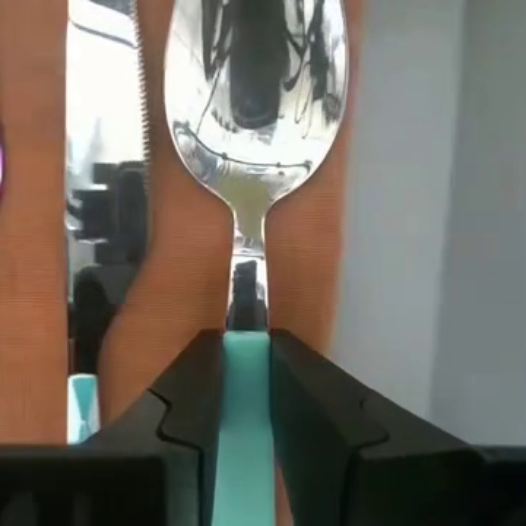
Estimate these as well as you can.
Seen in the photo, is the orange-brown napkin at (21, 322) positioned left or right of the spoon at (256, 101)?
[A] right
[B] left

B

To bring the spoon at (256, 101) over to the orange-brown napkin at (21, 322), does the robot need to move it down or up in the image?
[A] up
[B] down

B

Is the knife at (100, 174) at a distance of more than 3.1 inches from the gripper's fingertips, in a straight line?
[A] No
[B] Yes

A

